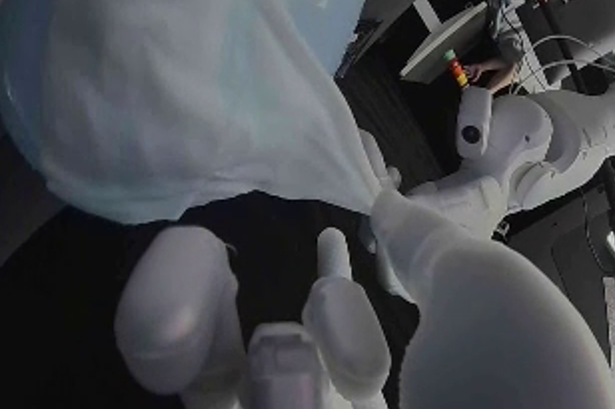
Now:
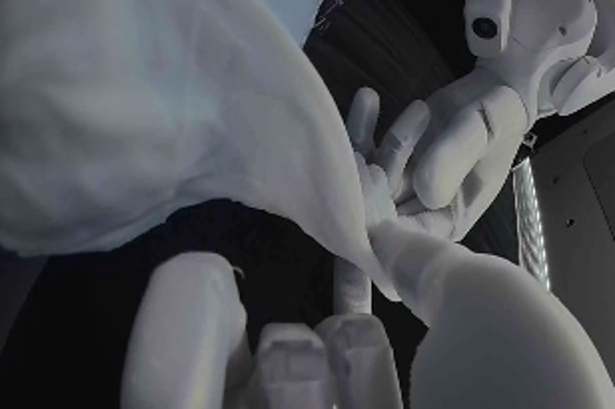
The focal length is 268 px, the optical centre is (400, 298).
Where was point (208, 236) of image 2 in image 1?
hidden
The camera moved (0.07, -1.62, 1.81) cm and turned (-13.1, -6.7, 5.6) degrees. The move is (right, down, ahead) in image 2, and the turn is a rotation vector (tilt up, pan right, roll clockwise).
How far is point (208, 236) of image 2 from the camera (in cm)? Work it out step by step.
In image 1: hidden, so can't triangulate
Depth by eye ≈ 49.5 cm
